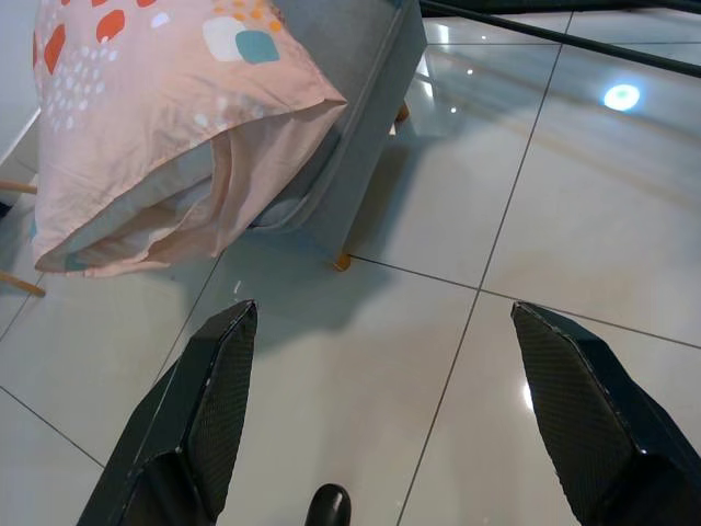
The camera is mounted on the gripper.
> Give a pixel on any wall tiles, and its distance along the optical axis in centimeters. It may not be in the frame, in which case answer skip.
skip
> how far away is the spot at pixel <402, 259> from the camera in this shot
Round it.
91 centimetres
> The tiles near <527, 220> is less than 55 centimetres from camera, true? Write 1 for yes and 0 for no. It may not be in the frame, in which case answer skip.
0
